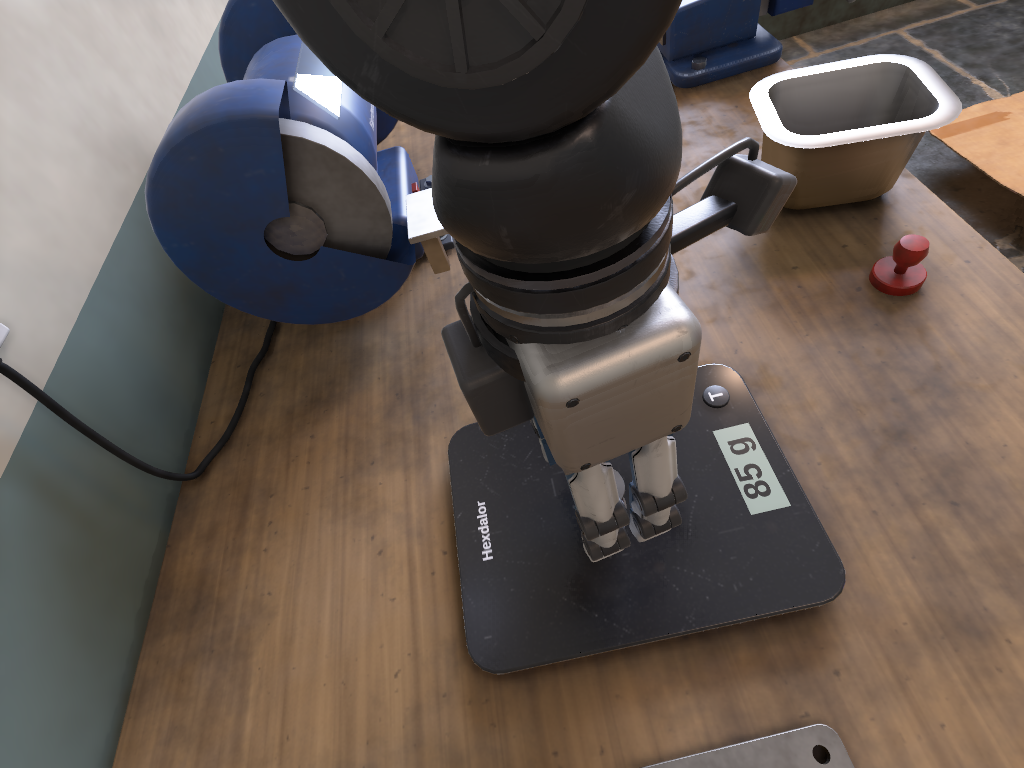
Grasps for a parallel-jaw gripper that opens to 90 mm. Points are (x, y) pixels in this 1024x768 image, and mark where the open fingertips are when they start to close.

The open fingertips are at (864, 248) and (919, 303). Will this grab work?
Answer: Yes

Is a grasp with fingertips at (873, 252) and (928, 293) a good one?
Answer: Yes

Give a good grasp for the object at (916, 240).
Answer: [[867, 264], [932, 281]]

